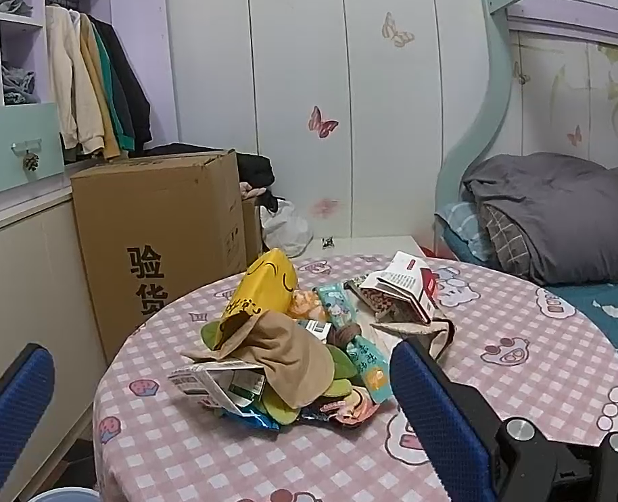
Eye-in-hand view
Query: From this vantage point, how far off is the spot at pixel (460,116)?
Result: 64.7in
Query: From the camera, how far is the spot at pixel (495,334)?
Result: 17.3in
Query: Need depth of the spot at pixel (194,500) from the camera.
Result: 9.5in
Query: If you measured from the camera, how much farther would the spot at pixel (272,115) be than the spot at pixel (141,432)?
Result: 53.8in
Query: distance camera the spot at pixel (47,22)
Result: 40.6in
